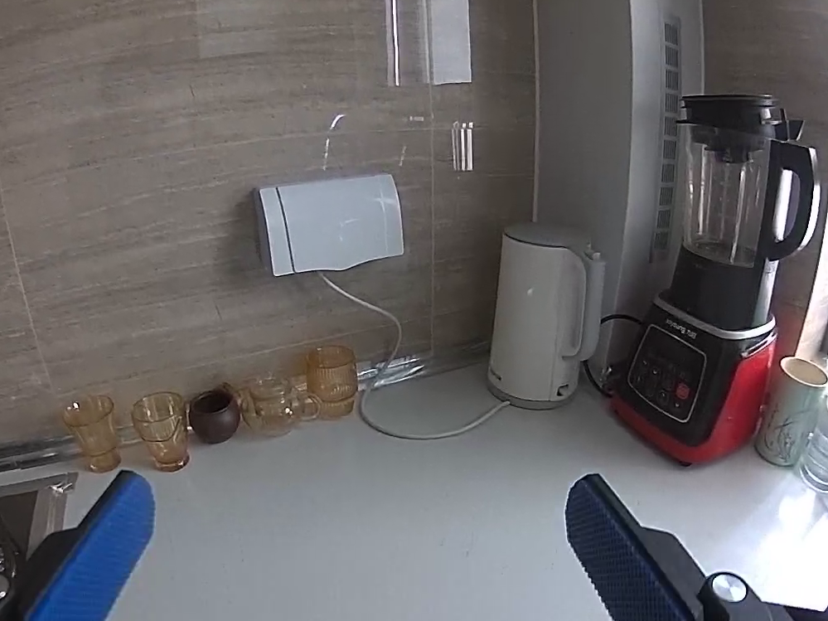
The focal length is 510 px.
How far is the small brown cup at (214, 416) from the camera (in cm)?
71.8
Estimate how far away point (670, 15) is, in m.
0.530
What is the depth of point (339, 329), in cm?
76.0
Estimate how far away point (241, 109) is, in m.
0.582
